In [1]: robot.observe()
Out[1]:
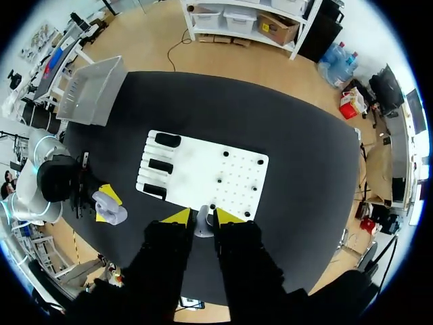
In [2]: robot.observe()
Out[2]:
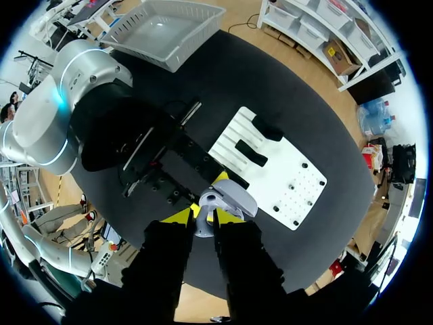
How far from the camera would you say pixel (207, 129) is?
Roughly 30.3 centimeters
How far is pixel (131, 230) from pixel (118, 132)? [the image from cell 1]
Roughly 28.7 centimeters
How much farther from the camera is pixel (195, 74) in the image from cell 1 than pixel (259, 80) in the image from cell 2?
6.2 centimeters
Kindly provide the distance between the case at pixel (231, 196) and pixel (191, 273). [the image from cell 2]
Roughly 36.7 centimeters
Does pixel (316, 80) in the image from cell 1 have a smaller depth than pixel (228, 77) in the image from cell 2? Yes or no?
No
